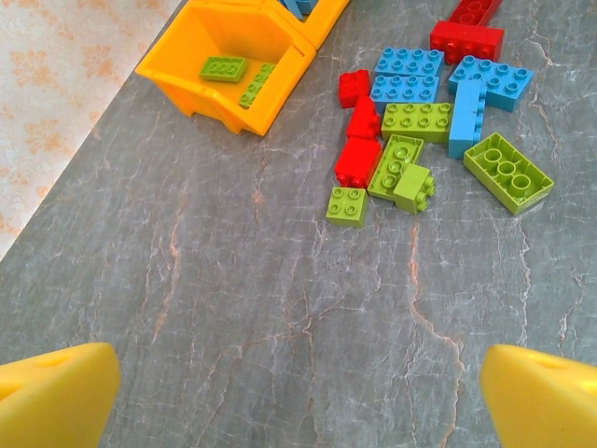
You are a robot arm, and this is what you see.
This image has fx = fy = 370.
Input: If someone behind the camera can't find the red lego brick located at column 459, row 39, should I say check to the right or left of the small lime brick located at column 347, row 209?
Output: Right
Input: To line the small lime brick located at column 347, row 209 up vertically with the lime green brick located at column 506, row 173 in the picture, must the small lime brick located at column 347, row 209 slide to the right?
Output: Yes
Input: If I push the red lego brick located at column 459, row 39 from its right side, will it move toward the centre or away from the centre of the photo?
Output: Toward the centre
